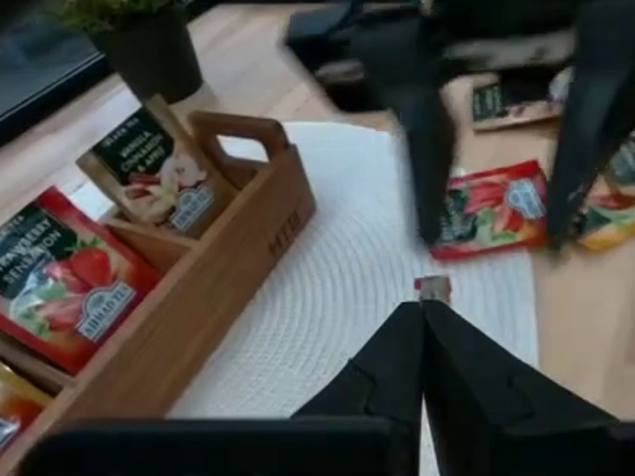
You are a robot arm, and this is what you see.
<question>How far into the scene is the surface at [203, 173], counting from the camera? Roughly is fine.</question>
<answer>30 cm</answer>
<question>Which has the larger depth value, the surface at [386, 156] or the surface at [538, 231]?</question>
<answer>the surface at [386, 156]</answer>
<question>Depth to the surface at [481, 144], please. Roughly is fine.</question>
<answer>33 cm</answer>
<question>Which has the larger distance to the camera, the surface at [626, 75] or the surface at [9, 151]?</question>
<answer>the surface at [9, 151]</answer>
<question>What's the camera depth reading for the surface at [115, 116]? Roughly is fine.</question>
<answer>52 cm</answer>
